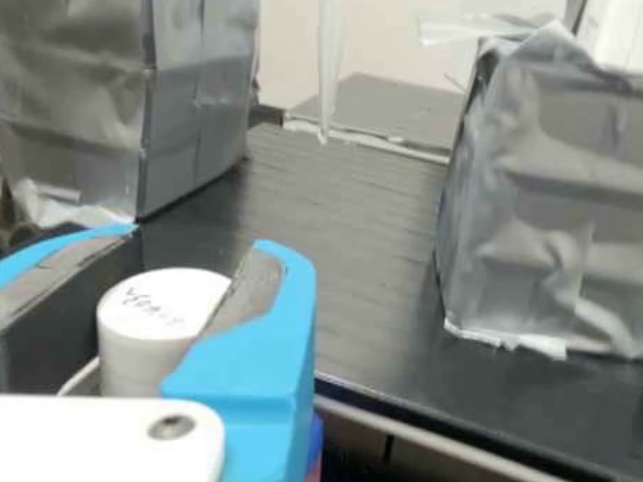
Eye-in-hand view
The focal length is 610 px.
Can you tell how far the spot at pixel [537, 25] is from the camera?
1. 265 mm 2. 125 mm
1
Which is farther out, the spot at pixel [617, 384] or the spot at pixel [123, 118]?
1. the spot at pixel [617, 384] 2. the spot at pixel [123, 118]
2
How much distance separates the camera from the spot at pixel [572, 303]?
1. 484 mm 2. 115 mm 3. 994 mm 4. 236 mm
4
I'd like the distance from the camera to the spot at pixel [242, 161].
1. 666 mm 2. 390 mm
2
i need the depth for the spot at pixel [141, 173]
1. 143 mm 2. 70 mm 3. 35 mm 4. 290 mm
4
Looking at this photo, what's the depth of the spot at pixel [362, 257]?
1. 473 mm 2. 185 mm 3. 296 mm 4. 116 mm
3
